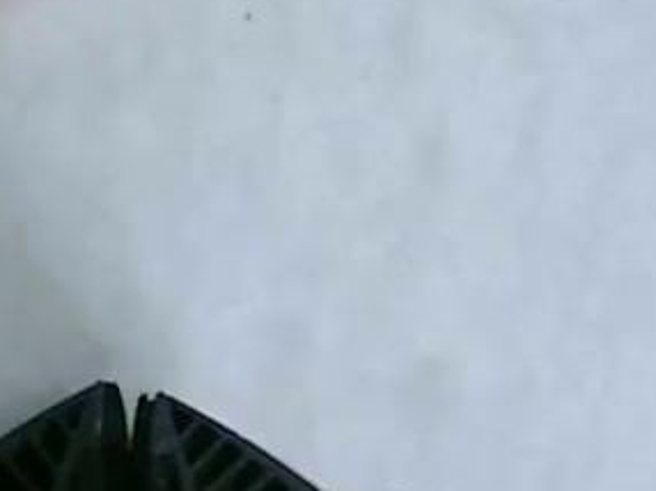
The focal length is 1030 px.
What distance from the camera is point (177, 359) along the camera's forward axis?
142mm

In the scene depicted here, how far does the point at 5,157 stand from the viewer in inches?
5.33

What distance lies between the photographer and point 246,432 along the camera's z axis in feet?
0.486

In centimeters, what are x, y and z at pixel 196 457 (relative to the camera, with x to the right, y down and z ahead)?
(-1.5, 2.4, 11.5)

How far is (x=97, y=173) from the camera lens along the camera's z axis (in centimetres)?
14.0

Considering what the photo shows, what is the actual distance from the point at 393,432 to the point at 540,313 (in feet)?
0.100

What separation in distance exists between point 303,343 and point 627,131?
6.2 centimetres

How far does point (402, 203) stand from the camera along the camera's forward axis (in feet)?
0.523

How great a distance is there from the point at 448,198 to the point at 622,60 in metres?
0.036

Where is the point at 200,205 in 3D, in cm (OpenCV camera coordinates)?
(-1.8, -0.6, 14.7)

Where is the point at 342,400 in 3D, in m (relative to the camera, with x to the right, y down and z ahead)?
(0.002, 0.023, 0.155)

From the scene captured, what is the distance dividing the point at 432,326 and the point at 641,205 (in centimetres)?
4.0

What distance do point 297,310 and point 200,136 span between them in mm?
29

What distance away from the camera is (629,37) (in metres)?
0.171

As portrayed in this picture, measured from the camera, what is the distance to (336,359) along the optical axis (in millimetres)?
156

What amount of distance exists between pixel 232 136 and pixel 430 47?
3.4cm

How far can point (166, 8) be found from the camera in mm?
144

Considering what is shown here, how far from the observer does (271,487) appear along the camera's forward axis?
4.24 inches
